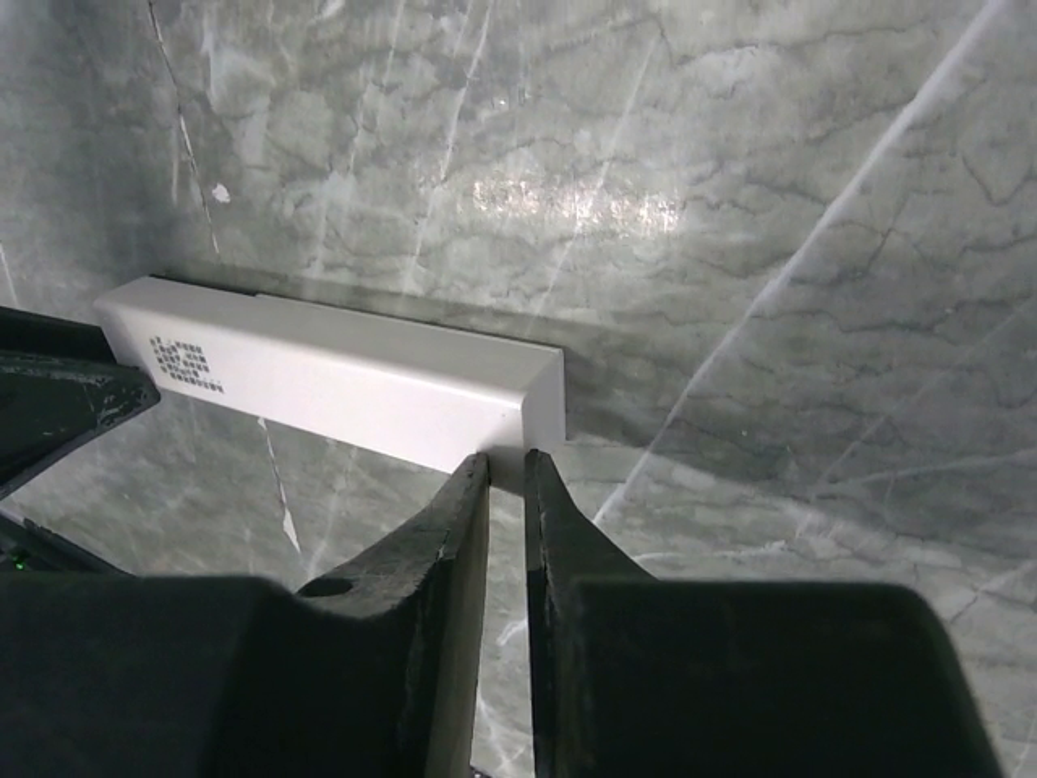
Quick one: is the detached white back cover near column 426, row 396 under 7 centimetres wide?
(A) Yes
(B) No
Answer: A
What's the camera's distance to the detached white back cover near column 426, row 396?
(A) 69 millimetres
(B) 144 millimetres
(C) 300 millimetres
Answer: B
